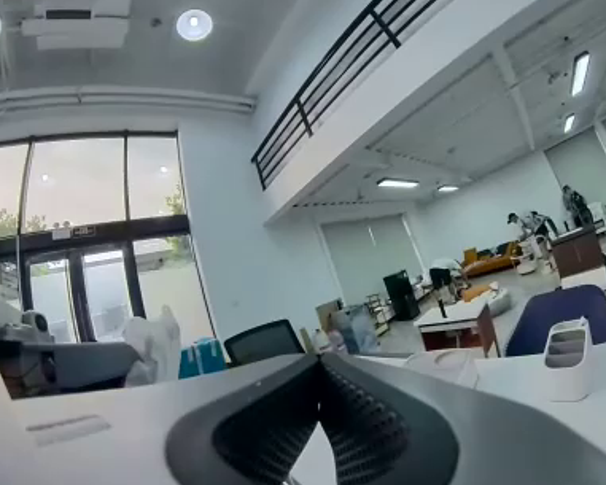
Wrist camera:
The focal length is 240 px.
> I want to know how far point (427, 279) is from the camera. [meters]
5.93m
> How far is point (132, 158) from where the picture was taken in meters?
3.51m
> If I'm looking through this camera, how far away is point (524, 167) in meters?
4.16m
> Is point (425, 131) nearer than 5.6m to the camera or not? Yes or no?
yes
